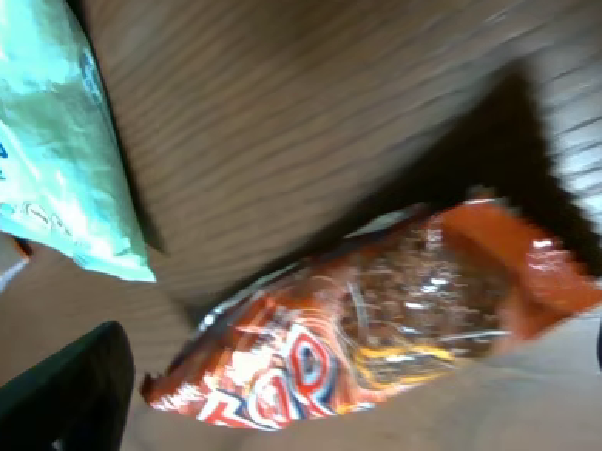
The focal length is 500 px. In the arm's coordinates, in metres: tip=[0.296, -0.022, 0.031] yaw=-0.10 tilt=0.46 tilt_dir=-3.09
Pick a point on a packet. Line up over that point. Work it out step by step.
Packet: pixel (443, 288)
Going straight down, the gripper lands at: (391, 289)
Error right in the picture ≈ 0.012 m
Error up in the picture ≈ 0.003 m
Picture right, in the arm's axes = (cos(yaw), sin(yaw)) = (cos(-0.10), sin(-0.10)) = (0.995, -0.100)
Picture up, in the arm's axes = (-sin(yaw), cos(yaw)) = (0.100, 0.995)
Move = error right · picture right + error up · picture up = 0.012 · (0.995, -0.100) + 0.003 · (0.100, 0.995) = (0.012, 0.002) m
Goal = tip + move = (0.296, -0.022) + (0.012, 0.002) = (0.308, -0.020) m
Distance to move = √(0.012² + 0.002²) = 0.012 m
Lined up to begin with (within 0.02 m)? 0.012 < 0.02, so yes
